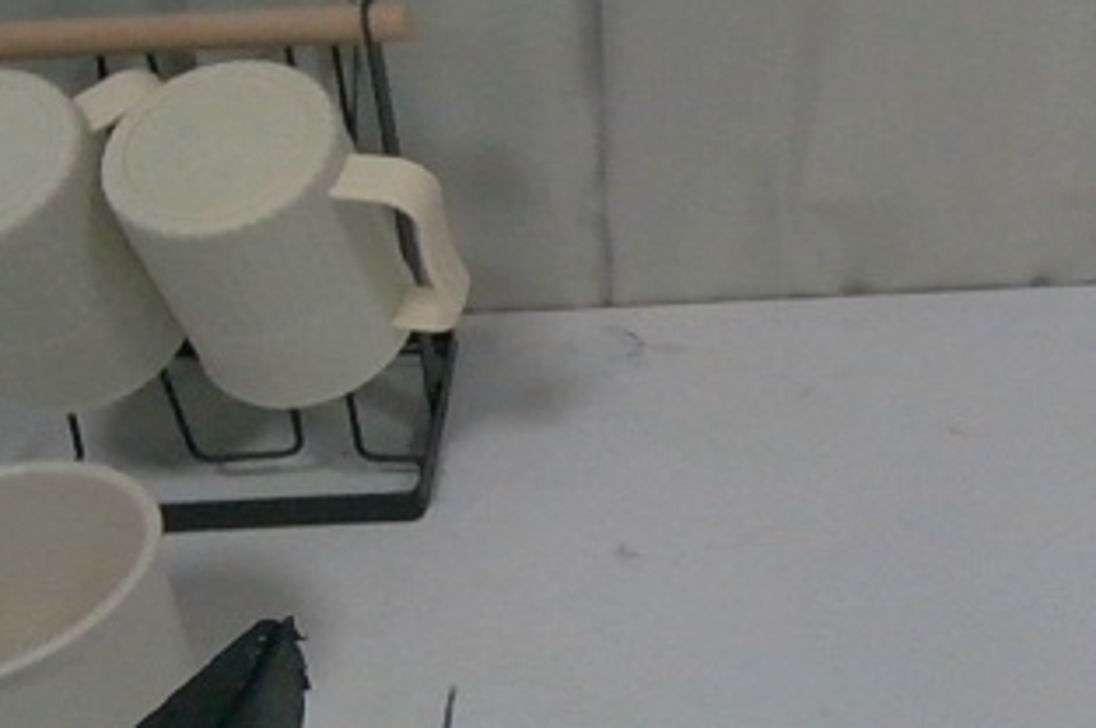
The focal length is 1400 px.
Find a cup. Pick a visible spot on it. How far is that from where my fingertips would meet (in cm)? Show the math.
Where the fingertips would meet: pixel (815, 627), depth ~ 10.0 cm
Cup: pixel (239, 190), depth ~ 42.4 cm
Ahead = object depth - fingertip depth = 42.4 - 10.0 = 32.4 cm
Right of the fingertips ~ -15.0 cm
Down from the fingertips ~ -6.0 cm
Distance = sqrt(ahead**2 + right**2 + down**2) = sqrt(32.4**2 + (-15.0)**2 + (-6.0)**2) = 36.2 cm
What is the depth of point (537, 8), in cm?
55.5
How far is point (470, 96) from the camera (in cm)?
57.8
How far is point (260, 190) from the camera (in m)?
0.42
